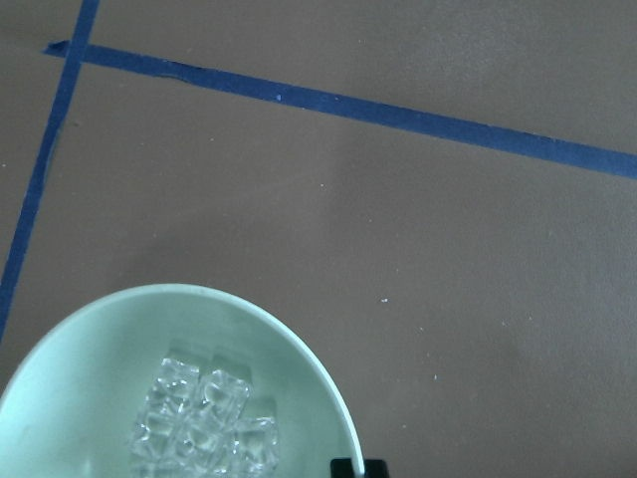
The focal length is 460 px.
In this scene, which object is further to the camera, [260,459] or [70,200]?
[70,200]

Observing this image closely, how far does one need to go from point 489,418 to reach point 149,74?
22.8 cm

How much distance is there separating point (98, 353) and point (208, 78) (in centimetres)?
13.7

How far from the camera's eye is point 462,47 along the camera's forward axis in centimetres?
21.1

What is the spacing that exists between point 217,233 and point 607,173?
0.580 feet

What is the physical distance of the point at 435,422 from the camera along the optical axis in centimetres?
20.1

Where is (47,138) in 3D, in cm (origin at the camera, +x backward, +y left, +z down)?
(-23.9, 14.2, -5.1)

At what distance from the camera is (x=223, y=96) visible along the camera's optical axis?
226 mm

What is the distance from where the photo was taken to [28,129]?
0.24m

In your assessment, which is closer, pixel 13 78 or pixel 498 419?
pixel 498 419

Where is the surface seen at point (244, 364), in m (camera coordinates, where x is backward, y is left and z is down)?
(-0.195, 0.032, 0.054)

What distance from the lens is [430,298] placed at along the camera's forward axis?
0.20 meters

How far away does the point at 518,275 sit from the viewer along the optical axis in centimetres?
20.0

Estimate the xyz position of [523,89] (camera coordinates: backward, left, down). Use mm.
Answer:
(-205, -91, -66)

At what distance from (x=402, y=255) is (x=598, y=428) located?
0.355 feet

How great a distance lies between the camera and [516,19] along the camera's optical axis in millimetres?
208

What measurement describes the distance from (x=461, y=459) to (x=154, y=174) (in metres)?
0.19

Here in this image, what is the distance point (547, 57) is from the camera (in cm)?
20.5

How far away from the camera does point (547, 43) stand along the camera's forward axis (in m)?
0.20

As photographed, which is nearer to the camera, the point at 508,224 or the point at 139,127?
the point at 508,224

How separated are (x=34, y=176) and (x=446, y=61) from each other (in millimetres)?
214
